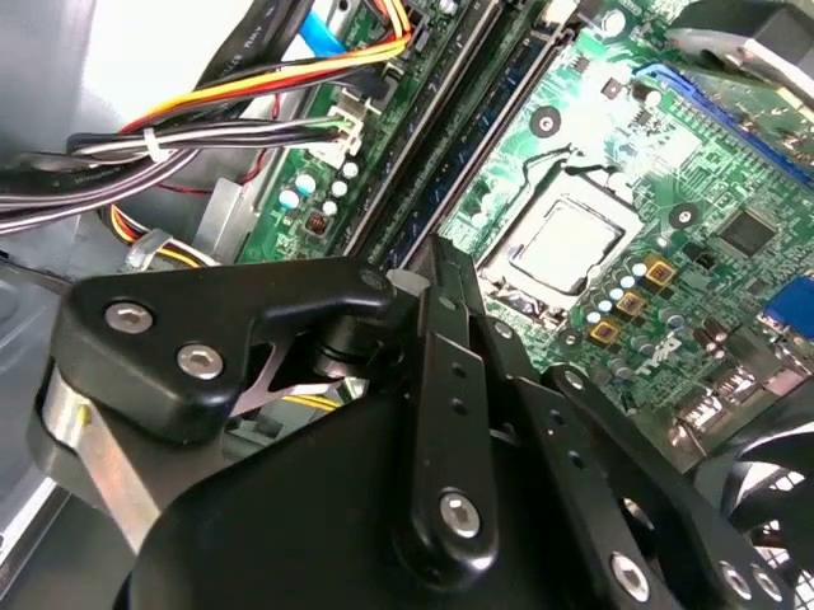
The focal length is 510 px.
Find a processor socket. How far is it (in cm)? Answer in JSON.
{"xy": [572, 228], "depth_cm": 21.0}
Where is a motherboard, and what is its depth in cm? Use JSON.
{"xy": [617, 174], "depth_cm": 20.1}
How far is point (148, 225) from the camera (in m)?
0.23
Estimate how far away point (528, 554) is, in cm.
7.0
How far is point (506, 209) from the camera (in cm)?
21.0
